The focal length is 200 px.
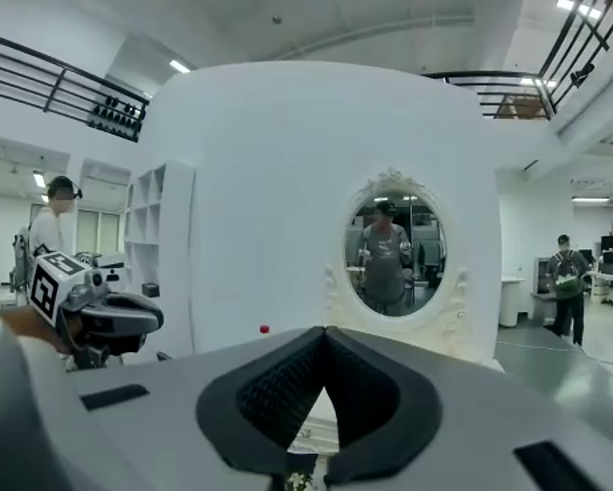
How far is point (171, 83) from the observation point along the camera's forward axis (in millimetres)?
1971

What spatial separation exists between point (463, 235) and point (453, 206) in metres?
0.13

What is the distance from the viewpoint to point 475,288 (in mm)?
645

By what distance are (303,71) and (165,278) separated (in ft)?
5.66

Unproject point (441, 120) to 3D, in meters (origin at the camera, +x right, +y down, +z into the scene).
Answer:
(0.602, -0.563, 0.695)

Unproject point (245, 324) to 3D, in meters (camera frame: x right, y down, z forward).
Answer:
(-0.381, 0.493, 1.210)

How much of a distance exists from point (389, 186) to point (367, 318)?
23.14 inches

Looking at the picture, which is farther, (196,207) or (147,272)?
(147,272)

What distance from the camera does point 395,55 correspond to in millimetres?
3062

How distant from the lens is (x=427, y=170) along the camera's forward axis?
72.6cm

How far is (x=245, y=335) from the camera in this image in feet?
3.99

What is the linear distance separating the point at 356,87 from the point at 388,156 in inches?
18.72

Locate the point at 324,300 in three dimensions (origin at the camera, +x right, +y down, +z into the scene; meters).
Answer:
(0.083, 0.264, 0.943)

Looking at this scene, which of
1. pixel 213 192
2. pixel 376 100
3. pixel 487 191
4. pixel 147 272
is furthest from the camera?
pixel 147 272

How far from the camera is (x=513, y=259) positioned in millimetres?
2357

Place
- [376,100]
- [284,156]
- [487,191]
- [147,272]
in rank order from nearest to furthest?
[487,191] < [376,100] < [284,156] < [147,272]

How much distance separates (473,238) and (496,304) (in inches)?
11.88

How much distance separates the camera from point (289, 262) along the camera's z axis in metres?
1.04

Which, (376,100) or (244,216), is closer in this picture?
(376,100)

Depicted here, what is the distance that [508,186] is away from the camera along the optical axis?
91.86 inches

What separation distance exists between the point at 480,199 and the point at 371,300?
0.65 m

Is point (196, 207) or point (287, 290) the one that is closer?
point (287, 290)

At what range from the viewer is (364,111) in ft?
2.82
